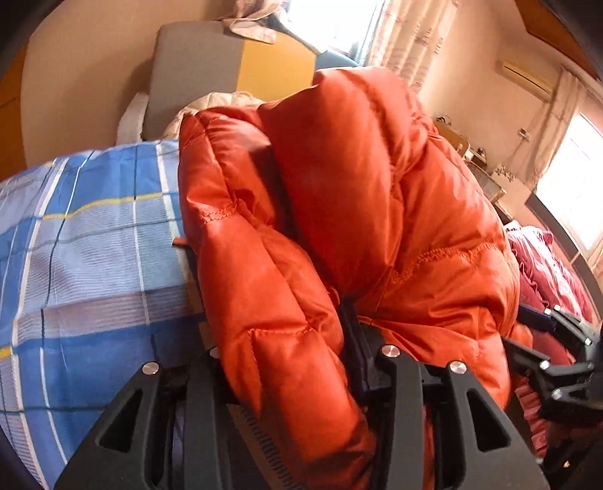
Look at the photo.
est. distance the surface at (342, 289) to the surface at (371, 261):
2.0 centimetres.
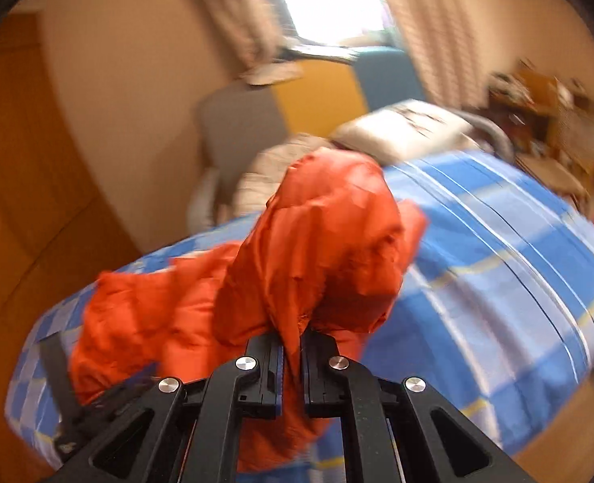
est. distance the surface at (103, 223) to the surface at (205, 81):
109.1 centimetres.
